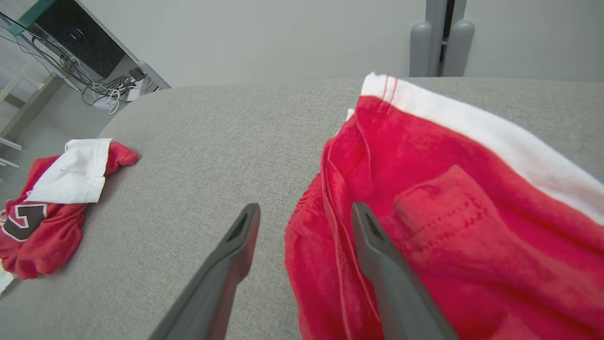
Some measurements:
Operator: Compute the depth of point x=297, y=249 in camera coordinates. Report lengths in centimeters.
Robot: Roughly 13.6 cm
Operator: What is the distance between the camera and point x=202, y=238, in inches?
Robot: Roughly 8.6 in
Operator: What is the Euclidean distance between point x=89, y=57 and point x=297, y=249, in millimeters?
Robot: Roughly 1706 mm
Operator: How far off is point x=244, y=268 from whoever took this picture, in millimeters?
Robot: Roughly 87 mm
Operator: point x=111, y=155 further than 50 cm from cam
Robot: No
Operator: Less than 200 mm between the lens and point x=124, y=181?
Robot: No
